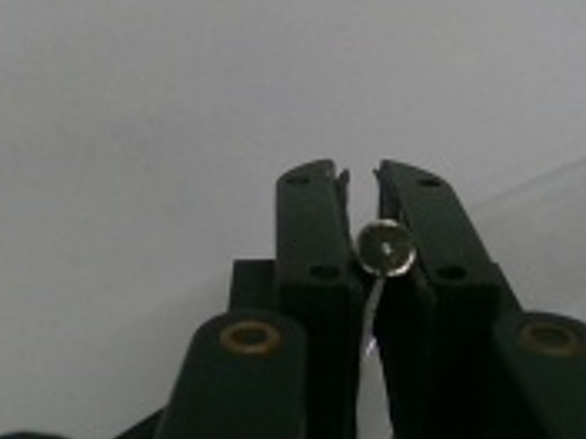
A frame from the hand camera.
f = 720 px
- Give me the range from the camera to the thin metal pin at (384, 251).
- Close to 8.6 centimeters.
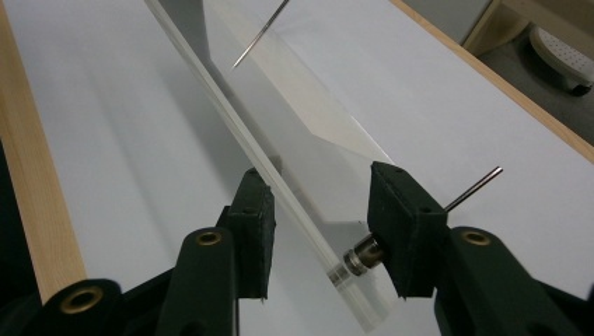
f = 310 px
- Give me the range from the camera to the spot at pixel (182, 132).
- Close to 29.4 centimeters.
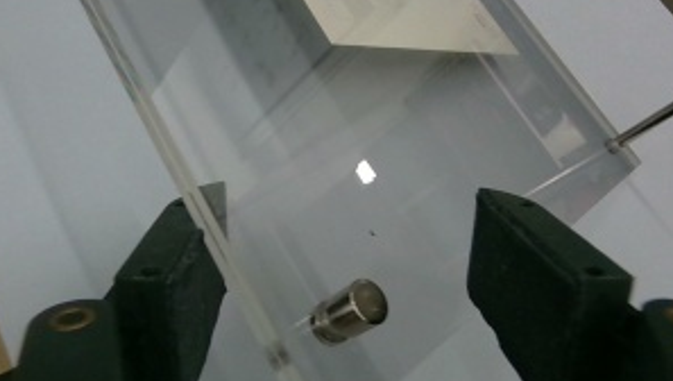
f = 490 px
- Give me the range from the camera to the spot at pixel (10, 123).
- Close to 12.1 centimeters.
